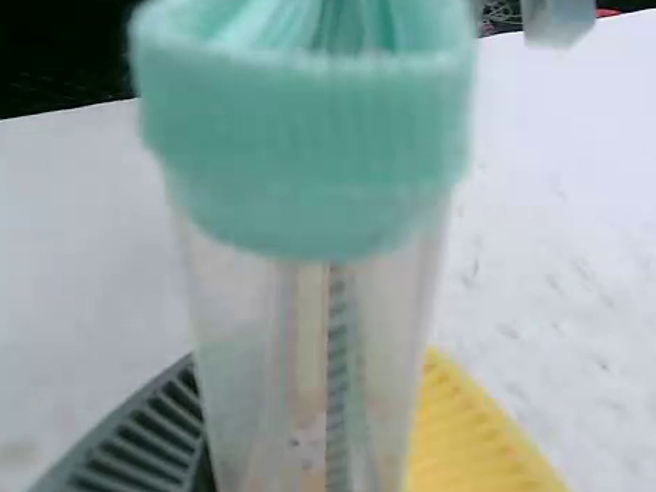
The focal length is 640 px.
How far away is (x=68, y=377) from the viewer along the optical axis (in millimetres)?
289

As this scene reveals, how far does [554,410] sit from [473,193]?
0.16m

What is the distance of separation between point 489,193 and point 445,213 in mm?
47

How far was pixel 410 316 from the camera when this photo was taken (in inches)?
12.44

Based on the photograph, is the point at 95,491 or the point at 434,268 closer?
the point at 95,491

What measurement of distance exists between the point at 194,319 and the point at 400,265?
0.370 ft

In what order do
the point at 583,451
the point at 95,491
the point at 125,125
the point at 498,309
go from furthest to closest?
1. the point at 125,125
2. the point at 498,309
3. the point at 583,451
4. the point at 95,491

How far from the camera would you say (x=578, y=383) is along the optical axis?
0.976ft

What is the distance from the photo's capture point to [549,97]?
1.649 ft

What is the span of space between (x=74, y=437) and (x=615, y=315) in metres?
0.26

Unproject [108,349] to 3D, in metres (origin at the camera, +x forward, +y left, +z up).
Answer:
(0.302, 0.104, -0.049)

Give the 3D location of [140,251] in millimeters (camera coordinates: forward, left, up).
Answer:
(354, 104, -3)

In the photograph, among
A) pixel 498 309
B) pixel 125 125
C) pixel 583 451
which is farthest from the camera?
pixel 125 125

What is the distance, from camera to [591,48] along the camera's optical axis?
57.1 centimetres

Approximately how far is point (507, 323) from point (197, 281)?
155 mm

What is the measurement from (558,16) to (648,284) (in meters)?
0.19

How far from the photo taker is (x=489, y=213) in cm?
39.1

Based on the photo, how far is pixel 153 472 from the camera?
94 millimetres

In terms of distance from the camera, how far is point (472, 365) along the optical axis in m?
0.30

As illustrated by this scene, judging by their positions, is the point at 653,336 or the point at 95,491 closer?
the point at 95,491

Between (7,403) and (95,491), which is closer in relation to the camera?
(95,491)

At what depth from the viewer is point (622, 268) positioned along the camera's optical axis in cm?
35.7

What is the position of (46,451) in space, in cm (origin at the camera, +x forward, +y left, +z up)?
(26.1, 11.6, -8.4)
